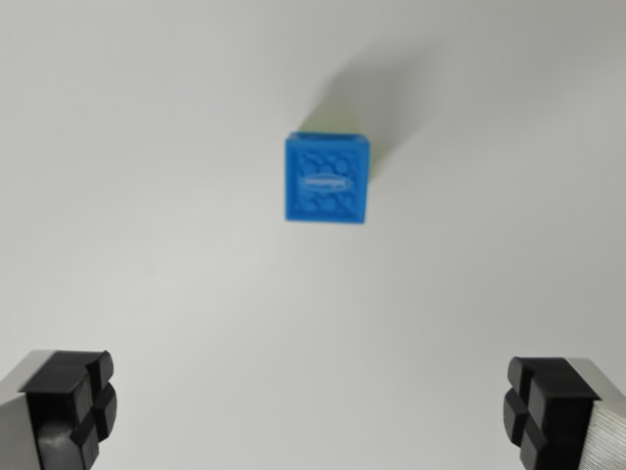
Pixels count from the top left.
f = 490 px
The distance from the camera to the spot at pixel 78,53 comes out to 0.393 meters.
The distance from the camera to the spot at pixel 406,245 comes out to 0.438 meters.
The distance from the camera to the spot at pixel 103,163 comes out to 0.419 meters.
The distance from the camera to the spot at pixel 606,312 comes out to 0.456 meters.
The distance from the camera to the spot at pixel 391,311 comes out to 0.459 meters.
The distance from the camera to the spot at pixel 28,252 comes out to 0.445 meters.
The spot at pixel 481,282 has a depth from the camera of 0.449 meters.
